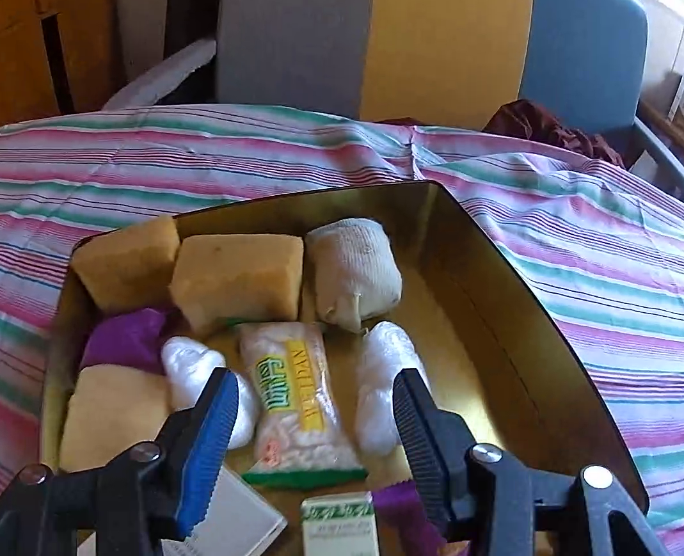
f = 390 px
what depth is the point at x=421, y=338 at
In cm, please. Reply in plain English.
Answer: The distance between the lens and the point at x=421, y=338 is 26cm.
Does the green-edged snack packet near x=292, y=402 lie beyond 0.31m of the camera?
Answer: No
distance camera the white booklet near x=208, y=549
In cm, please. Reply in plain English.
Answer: The white booklet near x=208, y=549 is at a depth of 11cm.
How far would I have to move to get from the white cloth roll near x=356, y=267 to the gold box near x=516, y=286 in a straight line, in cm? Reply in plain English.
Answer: A string stretched from the white cloth roll near x=356, y=267 to the gold box near x=516, y=286 would measure 10cm.
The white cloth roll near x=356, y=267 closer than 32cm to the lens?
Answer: Yes
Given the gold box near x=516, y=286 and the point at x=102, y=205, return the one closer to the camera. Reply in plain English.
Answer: Between the gold box near x=516, y=286 and the point at x=102, y=205, the one that comes first in depth is the gold box near x=516, y=286.
